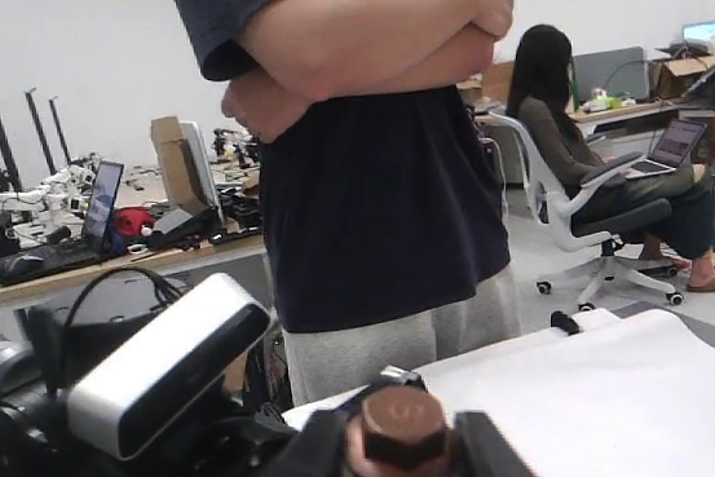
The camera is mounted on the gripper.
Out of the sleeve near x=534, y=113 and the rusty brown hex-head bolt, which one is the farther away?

sleeve

